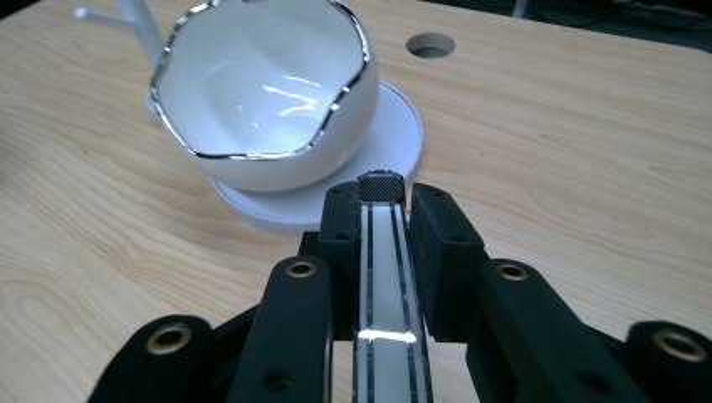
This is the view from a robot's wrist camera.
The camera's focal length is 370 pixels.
**Question:** If you measured straight from the surface at (x=225, y=301) to the bowl @ (x=259, y=83) with a ruler, what would you get?
**Answer:** Approx. 162 mm

